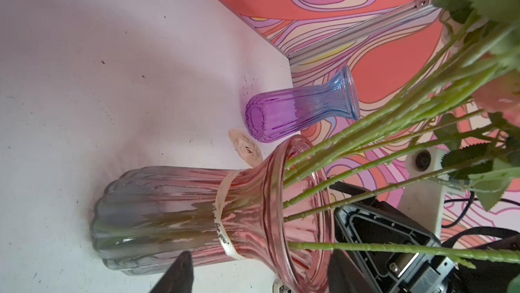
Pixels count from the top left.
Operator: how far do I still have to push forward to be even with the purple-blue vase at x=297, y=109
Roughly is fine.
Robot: 38 centimeters.
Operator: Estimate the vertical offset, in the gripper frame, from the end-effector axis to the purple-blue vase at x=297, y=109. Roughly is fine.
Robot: Down by 8 centimeters.
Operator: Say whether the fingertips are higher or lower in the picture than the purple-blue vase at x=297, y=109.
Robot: Lower.
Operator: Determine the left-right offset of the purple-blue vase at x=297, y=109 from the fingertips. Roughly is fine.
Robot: Right by 8 centimeters.
